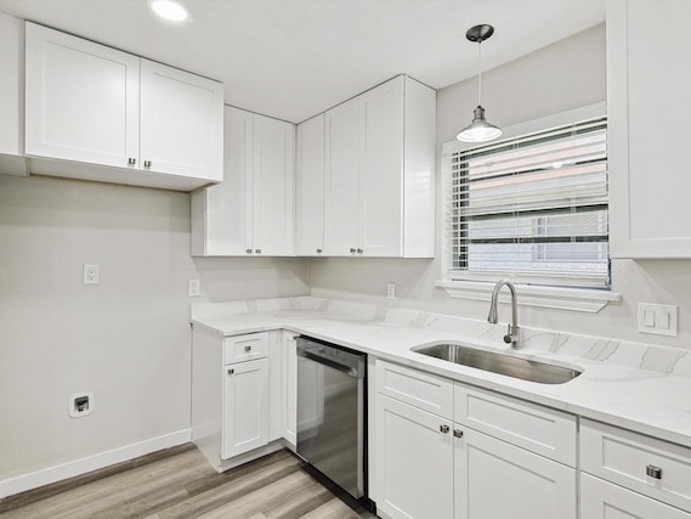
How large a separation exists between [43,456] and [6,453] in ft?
0.56

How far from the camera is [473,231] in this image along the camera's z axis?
2.30 m

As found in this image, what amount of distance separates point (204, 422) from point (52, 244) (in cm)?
147

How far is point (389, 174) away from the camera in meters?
2.29

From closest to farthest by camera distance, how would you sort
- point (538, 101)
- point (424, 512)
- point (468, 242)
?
1. point (424, 512)
2. point (538, 101)
3. point (468, 242)

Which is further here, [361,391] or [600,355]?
[361,391]

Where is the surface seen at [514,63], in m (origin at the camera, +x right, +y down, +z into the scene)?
(0.94, -1.08, 2.04)

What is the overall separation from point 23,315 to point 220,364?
1.12 meters

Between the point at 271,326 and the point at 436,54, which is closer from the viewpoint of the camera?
the point at 436,54

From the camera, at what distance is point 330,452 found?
216 cm

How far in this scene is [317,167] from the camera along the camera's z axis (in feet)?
9.44

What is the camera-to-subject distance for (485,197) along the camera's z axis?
2.23m

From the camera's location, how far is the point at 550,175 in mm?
1945

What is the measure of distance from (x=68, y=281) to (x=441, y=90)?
2614 millimetres

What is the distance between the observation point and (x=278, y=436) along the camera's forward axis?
2565 mm

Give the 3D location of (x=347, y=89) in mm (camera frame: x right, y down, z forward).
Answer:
(18, -1115, 2444)

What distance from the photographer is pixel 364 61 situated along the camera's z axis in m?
2.09

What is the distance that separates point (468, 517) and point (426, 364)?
24.1 inches

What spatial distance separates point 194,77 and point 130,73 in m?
0.35

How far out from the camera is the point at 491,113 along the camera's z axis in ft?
7.06

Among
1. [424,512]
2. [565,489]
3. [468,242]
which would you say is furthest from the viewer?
[468,242]

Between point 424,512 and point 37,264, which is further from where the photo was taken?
point 37,264

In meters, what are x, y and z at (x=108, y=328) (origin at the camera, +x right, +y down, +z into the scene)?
(-1.53, 0.45, 2.45)
